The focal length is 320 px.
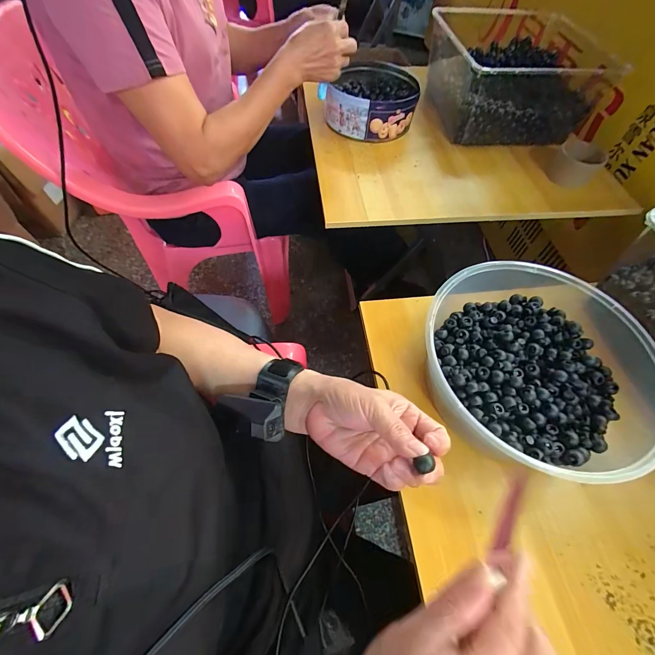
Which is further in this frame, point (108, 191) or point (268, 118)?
point (108, 191)

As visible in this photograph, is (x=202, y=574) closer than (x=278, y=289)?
Yes

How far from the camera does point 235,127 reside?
518 mm

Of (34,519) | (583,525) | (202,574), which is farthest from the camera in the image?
(583,525)

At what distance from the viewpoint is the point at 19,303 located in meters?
0.171

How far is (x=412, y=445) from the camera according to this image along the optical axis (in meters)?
0.237

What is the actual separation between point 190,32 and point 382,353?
60.6cm

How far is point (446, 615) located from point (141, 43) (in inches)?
27.40

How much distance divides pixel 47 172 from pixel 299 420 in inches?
25.43

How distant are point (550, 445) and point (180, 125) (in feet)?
2.083

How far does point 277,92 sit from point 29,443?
58.7 cm

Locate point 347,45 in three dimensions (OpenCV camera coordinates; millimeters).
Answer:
(36, -512, 582)

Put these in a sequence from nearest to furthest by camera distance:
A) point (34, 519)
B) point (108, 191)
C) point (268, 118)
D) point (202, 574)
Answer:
point (34, 519) → point (202, 574) → point (268, 118) → point (108, 191)

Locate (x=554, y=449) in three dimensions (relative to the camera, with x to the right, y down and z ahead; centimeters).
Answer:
(22.0, 11.9, 31.1)

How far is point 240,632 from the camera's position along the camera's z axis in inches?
11.63

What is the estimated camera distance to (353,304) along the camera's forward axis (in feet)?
3.586

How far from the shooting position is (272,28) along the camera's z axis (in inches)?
27.26

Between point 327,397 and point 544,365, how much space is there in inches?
10.33

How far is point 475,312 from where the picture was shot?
15.91 inches

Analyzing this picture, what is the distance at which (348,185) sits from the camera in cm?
61.1

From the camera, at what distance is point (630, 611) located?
286mm

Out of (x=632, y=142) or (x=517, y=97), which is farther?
(x=517, y=97)

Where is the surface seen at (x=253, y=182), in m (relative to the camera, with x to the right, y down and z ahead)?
(-0.176, -0.345, 0.765)
